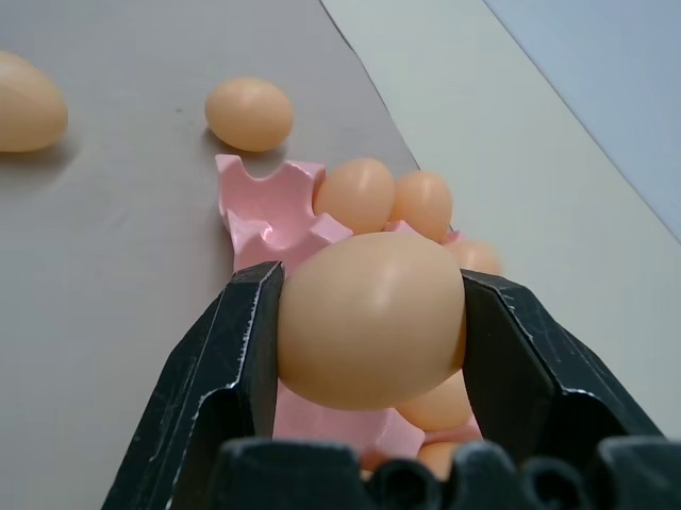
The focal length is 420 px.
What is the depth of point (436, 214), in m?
0.238
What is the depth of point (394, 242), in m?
0.092
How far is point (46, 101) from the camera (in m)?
0.171
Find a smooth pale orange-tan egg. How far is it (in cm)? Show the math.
Position in the image: (372, 307)
Endpoints: (279, 321), (461, 321)
Span in the image = 461 - 279 = 182 px
True span ~ 3.7 cm
Distance = focal length * true span / span in the image = 420 * 3.7 / 182 = 8.5 cm
